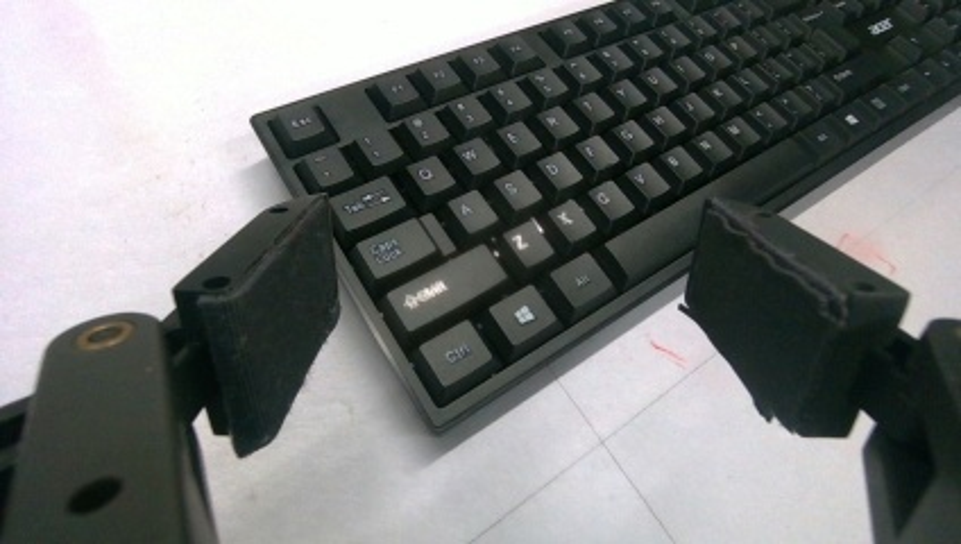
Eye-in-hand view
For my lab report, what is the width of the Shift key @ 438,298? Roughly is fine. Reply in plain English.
Something like 17 millimetres.

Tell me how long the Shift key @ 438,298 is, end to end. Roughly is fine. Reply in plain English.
I make the Shift key @ 438,298 about 38 millimetres.

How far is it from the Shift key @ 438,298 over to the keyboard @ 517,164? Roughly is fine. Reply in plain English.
Close to 62 millimetres.

